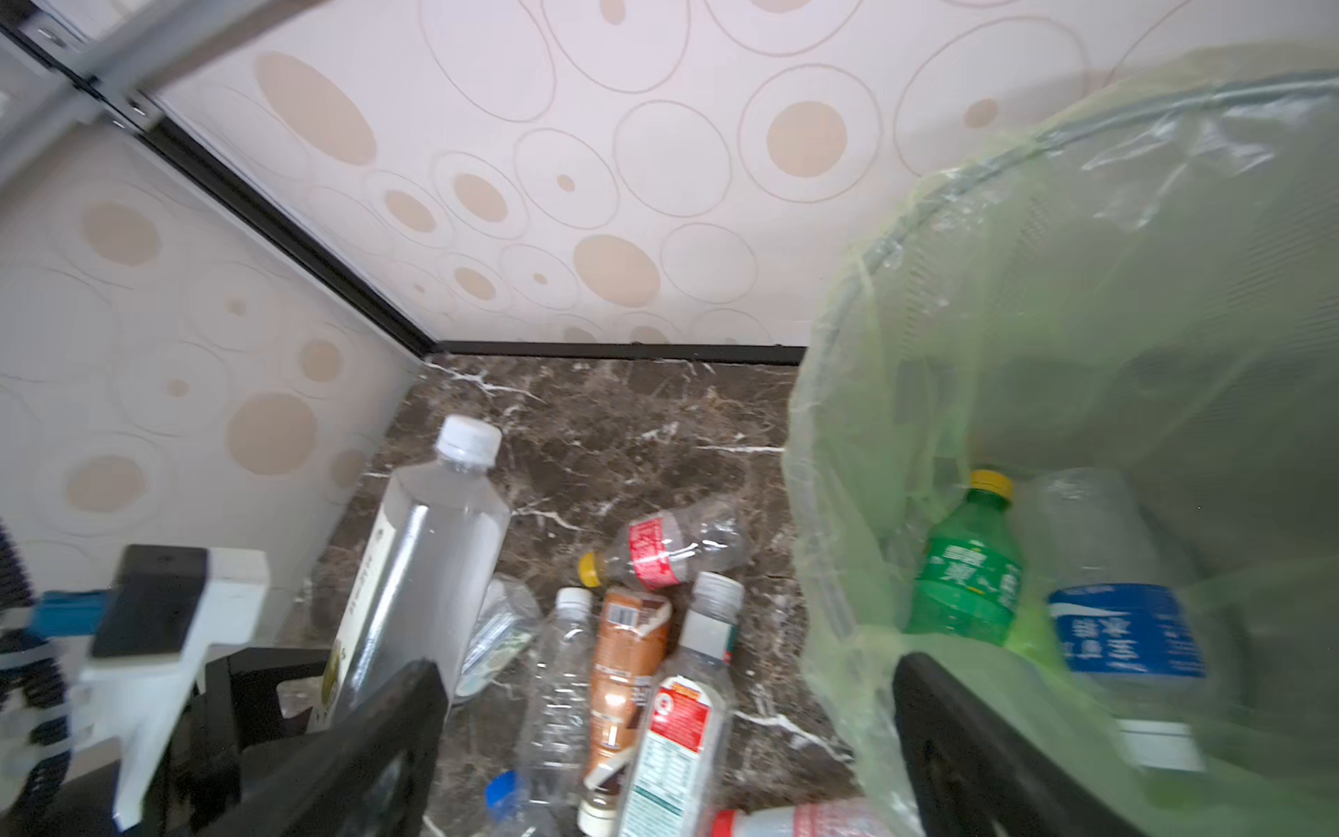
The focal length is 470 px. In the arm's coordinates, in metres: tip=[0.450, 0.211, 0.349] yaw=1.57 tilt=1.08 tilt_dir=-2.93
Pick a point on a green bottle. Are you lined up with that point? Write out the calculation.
Green bottle: pixel (971, 572)
Going straight down, the gripper lands at: (825, 721)
Offset right in the picture: about 0.114 m
Offset up in the picture: about 0.075 m
Picture right, in the arm's axes = (cos(yaw), sin(yaw)) = (cos(1.57), sin(1.57)) = (0.001, 1.000)
Picture up, in the arm's axes = (-sin(yaw), cos(yaw)) = (-1.000, 0.001)
Move = offset right * picture right + offset up * picture up = 0.114 * (0.001, 1.000) + 0.075 * (-1.000, 0.001) = (-0.075, 0.114) m
Goal = tip + move = (0.450, 0.211) + (-0.075, 0.114) = (0.375, 0.325) m
Distance to move = sqrt((-0.075)^2 + 0.114^2) = 0.136 m
Lined up (within 0.02 m)? 0.136 >= 0.02, so no
